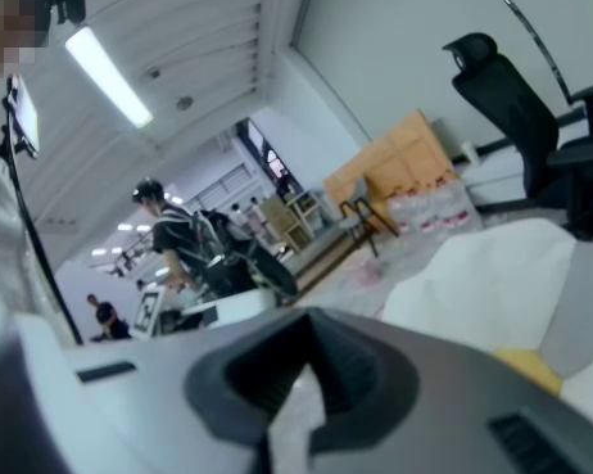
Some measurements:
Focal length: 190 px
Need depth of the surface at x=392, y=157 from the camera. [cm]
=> 141.9 centimetres
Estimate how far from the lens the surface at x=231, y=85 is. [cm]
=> 204.1 centimetres
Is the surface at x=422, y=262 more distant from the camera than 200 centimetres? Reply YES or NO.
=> NO
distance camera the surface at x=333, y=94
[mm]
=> 1670 millimetres
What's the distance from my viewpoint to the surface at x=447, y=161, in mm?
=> 1023 millimetres
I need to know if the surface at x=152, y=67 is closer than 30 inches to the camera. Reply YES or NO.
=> NO
